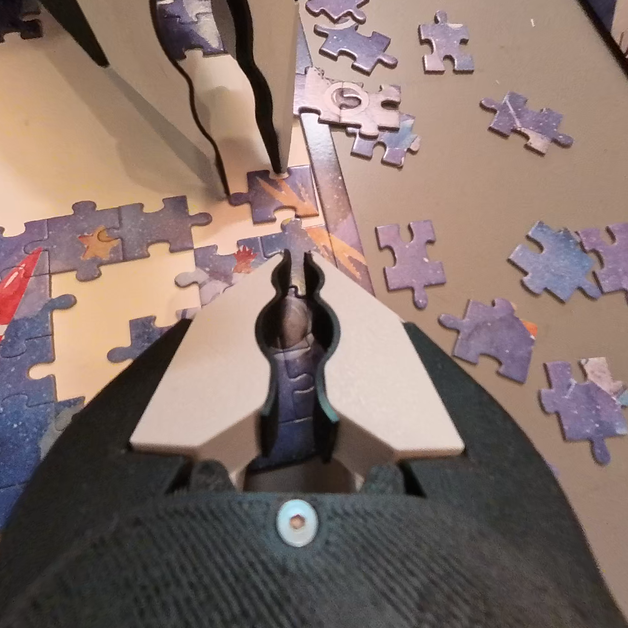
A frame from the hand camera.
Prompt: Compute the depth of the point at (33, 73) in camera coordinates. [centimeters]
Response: 16.2 centimeters

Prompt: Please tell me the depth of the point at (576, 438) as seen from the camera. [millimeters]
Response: 152 millimeters

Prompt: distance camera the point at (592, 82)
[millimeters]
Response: 186 millimeters

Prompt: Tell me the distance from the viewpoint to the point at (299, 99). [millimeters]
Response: 171 millimeters

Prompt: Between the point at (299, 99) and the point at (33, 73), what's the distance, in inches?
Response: 5.5 inches

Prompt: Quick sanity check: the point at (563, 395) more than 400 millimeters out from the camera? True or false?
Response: False

